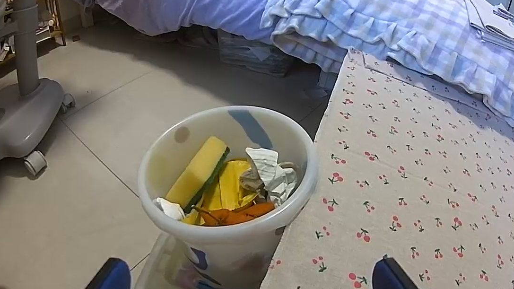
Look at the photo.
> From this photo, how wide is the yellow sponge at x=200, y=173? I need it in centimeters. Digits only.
3.2
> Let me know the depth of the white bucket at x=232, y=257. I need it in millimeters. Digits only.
279
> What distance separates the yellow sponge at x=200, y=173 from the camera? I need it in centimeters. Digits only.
30.3
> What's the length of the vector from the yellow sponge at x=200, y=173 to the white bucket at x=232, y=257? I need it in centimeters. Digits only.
9.2
